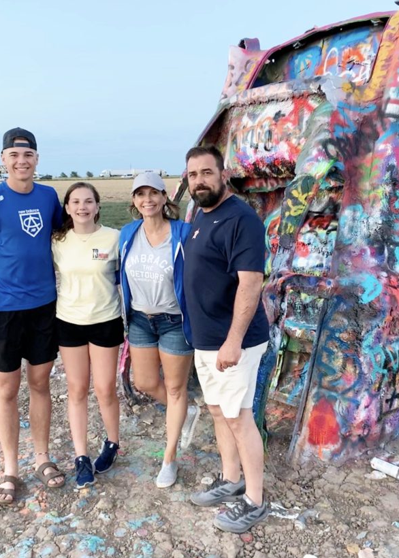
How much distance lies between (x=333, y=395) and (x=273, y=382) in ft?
1.79

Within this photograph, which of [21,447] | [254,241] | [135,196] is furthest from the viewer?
[21,447]

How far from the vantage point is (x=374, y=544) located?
3000 millimetres

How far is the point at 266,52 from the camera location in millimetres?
4453

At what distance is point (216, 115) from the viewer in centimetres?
454

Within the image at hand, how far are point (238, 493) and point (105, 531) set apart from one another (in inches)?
31.4

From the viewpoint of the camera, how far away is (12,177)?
10.3 feet

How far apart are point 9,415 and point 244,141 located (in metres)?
2.58

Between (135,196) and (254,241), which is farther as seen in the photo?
(135,196)

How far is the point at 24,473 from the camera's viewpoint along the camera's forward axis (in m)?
3.62

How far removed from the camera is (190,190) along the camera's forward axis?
9.74 feet

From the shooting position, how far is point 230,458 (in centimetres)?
335

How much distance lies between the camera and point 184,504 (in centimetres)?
333

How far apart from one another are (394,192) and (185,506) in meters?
2.29

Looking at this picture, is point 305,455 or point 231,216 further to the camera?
point 305,455

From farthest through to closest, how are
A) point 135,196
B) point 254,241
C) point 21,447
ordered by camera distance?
1. point 21,447
2. point 135,196
3. point 254,241

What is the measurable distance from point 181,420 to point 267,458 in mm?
696

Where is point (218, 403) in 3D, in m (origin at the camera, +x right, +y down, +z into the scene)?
(0.10, 0.69, 3.11)

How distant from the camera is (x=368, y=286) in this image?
3.54m

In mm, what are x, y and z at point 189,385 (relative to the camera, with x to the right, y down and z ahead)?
(-84, 899, 4762)

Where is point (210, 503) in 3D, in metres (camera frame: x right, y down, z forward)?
(0.06, 1.30, 3.29)

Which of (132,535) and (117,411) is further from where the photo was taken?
(117,411)

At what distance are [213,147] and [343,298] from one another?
51.9 inches
